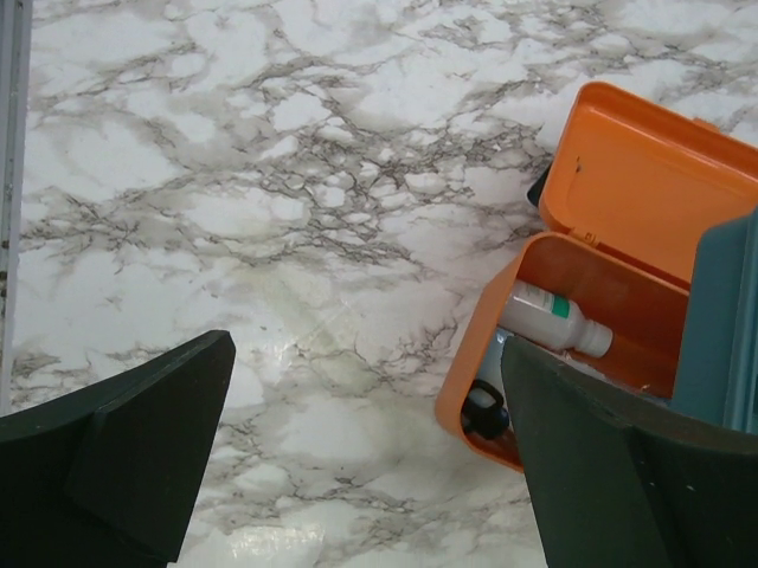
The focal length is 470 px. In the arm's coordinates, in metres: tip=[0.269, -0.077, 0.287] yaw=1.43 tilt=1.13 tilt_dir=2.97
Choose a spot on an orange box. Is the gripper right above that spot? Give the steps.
Orange box: at (640, 166)
Where the gripper would land: (357, 386)
Gap right in the image ≈ 0.233 m
Gap up in the image ≈ 0.174 m
Image right, in the arm's axes = (cos(yaw), sin(yaw)) = (cos(1.43), sin(1.43)) = (0.140, 0.990)
Image up, in the arm's axes = (-sin(yaw), cos(yaw)) = (-0.990, 0.140)
Move = gap right × image right + gap up × image up = 0.233 × (0.140, 0.990) + 0.174 × (-0.990, 0.140) = (-0.140, 0.255) m
New position = tip + move = (0.269, -0.077) + (-0.140, 0.255) = (0.129, 0.178) m
Distance to move = √((-0.140)² + 0.255²) = 0.291 m
Lined up (within 0.02 m)? 0.291 ≥ 0.02, so no
